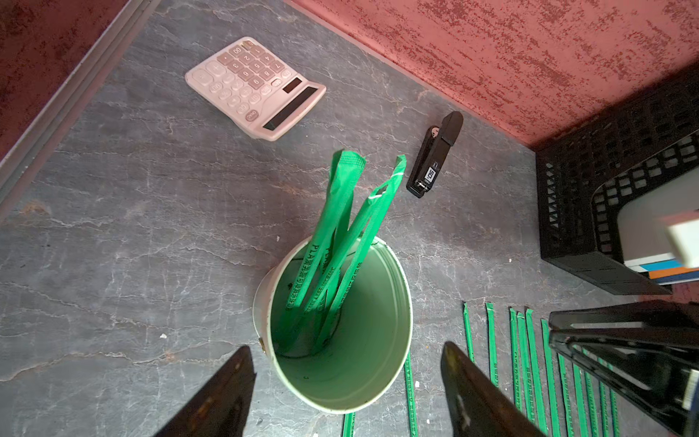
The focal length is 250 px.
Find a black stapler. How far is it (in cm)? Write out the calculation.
Pixel: (440, 137)
Edge pixels: (412, 193), (453, 111)
Apparent span = √((453 − 412)² + (193 − 111)²) = 92 px
Real span ≈ 14.9 cm
Depth = focal length × real span ÷ apparent span = 250 × 14.9 ÷ 92 = 40.5 cm
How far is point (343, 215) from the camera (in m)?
0.148
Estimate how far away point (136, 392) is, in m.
0.225
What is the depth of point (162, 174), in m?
0.278
